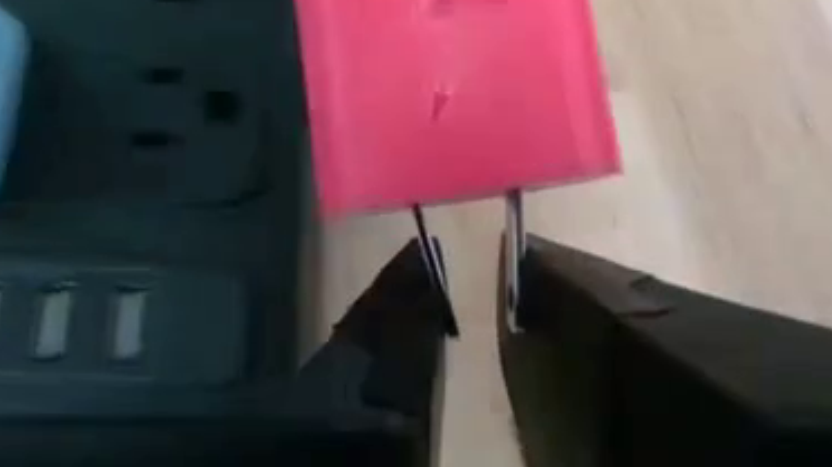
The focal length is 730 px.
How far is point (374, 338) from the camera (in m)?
0.068
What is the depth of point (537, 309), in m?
0.085
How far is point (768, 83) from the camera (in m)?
0.151
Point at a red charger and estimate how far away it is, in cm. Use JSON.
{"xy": [459, 112], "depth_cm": 8.1}
